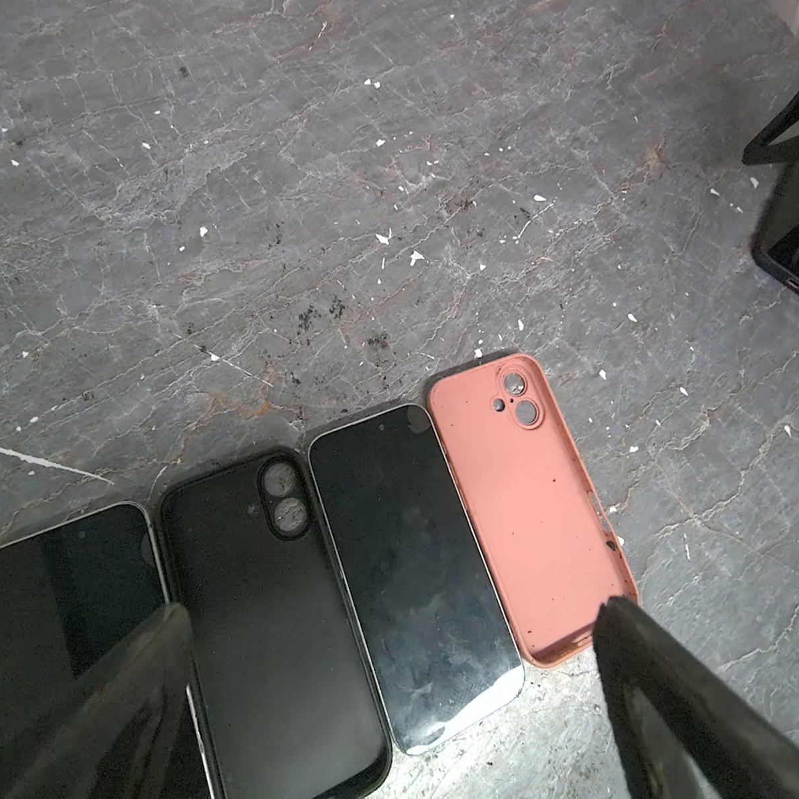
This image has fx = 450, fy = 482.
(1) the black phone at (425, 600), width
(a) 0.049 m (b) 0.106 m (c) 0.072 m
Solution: c
